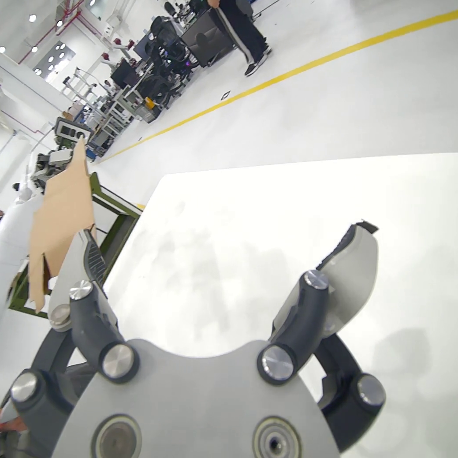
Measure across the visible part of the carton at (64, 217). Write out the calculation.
Physical span ~ 19.7 cm
Opposite edges: (32, 301), (86, 161)
Apparent span = sqrt((86 - 32)**2 + (301 - 161)**2) = 150 px
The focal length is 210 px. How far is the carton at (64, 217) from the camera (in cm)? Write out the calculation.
Depth = focal length * physical span / apparent span = 210 * 19.7 / 150 = 27.6 cm
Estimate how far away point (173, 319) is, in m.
0.42
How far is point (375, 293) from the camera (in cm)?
22.1
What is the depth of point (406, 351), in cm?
18.0
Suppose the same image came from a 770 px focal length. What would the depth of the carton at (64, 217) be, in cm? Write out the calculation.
Depth = focal length * physical span / apparent span = 770 * 19.7 / 150 = 101.1 cm
